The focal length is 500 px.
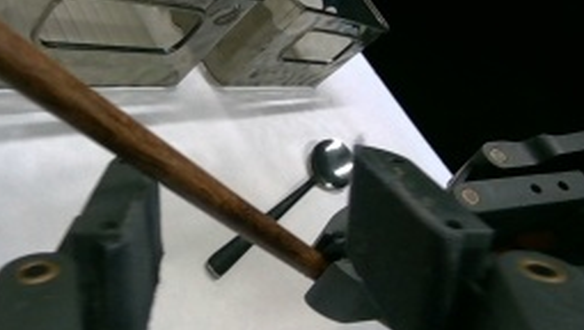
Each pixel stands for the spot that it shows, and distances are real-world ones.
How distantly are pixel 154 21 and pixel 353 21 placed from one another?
0.137 m

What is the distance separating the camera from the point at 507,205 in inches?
6.19

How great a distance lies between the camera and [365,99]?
1.688 ft

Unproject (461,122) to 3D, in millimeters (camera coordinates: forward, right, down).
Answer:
(1166, 369, -95)

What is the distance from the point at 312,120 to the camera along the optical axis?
0.402 metres

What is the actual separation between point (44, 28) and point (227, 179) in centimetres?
13.3

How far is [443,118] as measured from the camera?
117.8 cm

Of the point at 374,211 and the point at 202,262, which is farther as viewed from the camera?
the point at 202,262

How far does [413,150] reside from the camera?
20.84 inches

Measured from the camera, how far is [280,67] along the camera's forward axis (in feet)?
1.151

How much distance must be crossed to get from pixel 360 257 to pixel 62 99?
0.067 meters

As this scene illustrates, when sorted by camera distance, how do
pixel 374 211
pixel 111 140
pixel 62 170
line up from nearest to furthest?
pixel 111 140 → pixel 374 211 → pixel 62 170

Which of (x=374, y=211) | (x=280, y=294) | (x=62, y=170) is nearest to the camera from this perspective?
(x=374, y=211)

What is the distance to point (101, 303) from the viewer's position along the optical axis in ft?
0.226

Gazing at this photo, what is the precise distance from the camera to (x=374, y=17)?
410mm

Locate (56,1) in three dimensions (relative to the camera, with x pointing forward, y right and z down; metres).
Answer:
(0.167, -0.085, -0.059)

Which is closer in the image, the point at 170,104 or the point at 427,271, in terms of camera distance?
the point at 427,271

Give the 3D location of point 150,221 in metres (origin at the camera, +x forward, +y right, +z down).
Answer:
(0.083, -0.024, 0.010)

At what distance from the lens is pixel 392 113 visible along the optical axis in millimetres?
554

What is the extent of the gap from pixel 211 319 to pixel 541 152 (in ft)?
0.466

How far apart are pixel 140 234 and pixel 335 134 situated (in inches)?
13.78

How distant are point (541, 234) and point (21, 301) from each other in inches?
6.39
